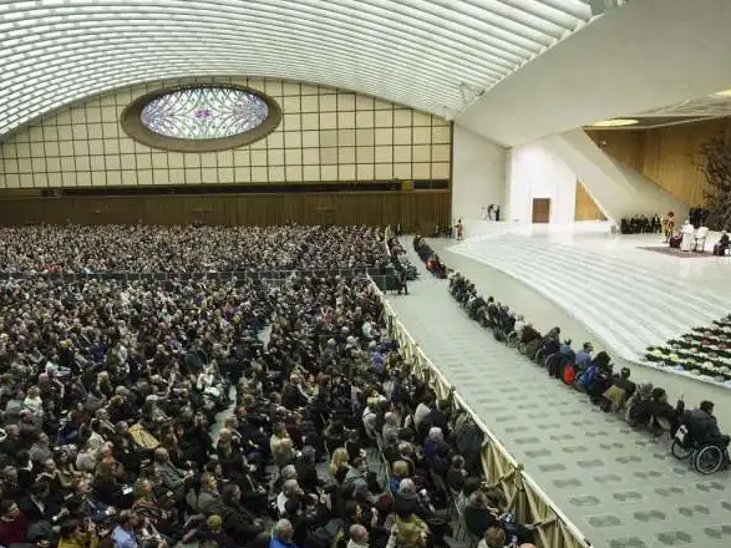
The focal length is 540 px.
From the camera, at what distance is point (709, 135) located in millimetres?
28535

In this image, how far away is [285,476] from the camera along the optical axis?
507cm

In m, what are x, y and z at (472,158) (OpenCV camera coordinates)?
(6.74, -7.32, 34.28)

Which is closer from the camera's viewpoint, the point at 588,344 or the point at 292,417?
the point at 292,417

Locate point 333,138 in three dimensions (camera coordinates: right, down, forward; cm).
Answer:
(-214, -878, 3454)

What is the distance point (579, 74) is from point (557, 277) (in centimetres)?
599

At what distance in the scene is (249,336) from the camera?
1080 cm

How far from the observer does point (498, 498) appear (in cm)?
561

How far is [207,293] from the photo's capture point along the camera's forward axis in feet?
46.8

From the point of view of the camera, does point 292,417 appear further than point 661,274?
No

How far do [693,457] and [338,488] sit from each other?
4458 millimetres

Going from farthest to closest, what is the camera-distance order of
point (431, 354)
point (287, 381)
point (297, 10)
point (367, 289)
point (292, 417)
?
point (297, 10)
point (367, 289)
point (431, 354)
point (287, 381)
point (292, 417)

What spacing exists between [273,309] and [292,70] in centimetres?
2105

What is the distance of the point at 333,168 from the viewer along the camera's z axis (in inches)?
1376

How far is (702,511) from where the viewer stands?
578 cm

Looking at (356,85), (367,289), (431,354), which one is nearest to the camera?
(431,354)

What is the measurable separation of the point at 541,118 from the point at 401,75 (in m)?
6.99

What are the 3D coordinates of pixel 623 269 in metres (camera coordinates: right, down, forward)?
(7.62, -0.14, 16.33)

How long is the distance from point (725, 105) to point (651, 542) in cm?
2238

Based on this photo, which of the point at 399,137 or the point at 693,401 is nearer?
the point at 693,401

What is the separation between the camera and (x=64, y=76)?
99.2 ft

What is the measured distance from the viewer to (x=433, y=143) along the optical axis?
113ft

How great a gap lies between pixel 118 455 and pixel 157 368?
10.2 ft
